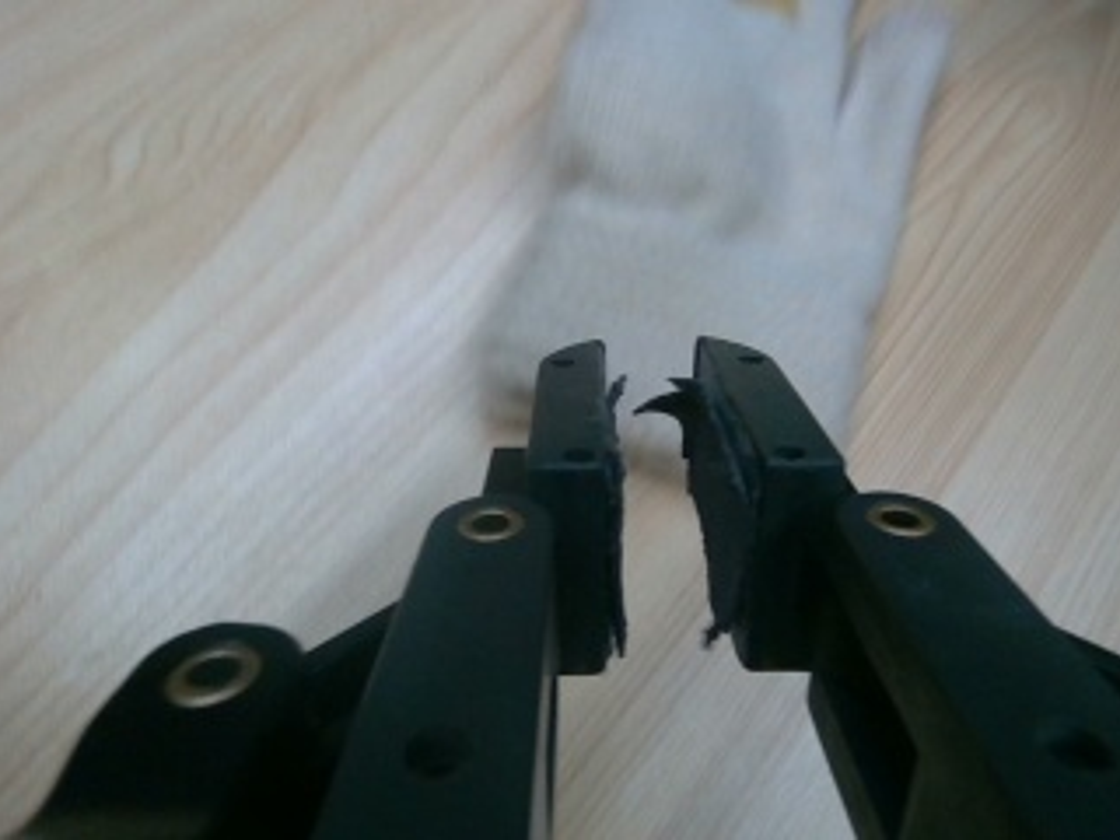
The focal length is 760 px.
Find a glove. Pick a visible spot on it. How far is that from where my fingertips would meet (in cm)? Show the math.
Where the fingertips would meet: pixel (632, 387), depth ≈ 10.8 cm
Glove: pixel (736, 138), depth ≈ 18.1 cm
Forward = object depth - fingertip depth = 18.1 - 10.8 = 7.3 cm
Right of the fingertips ≈ 2.8 cm
Down from the fingertips ≈ -6.3 cm
Straight-line distance = √(forward² + right² + down²) = √(7.3² + 2.8² + (-6.3)²) = 10.0 cm
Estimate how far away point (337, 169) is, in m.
0.184
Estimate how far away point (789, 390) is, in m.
0.096
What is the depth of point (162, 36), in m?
0.196
